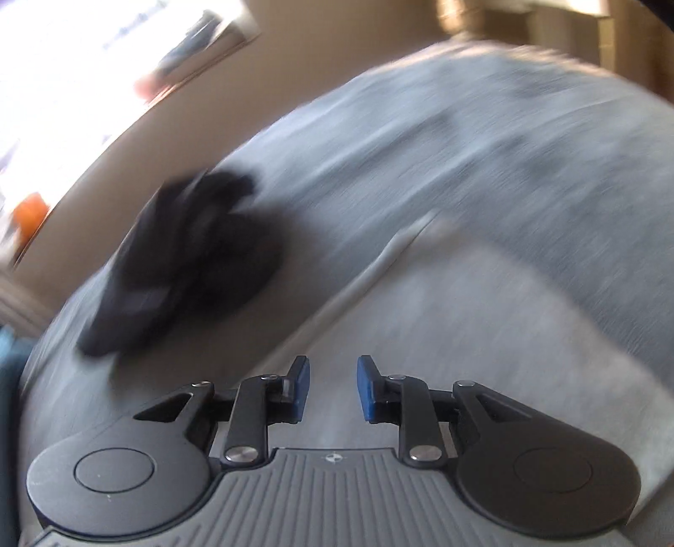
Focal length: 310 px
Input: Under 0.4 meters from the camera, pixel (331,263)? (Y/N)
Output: Y.
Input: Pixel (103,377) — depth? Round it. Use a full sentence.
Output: From the lens, pixel (103,377) is about 29 centimeters away.
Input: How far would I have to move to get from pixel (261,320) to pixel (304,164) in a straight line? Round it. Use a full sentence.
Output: In the real scene, pixel (261,320) and pixel (304,164) are separated by 20 centimeters, point to point.
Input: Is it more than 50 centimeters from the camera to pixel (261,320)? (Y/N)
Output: N.
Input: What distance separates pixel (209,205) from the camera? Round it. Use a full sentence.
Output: The distance between the lens and pixel (209,205) is 25 centimeters.
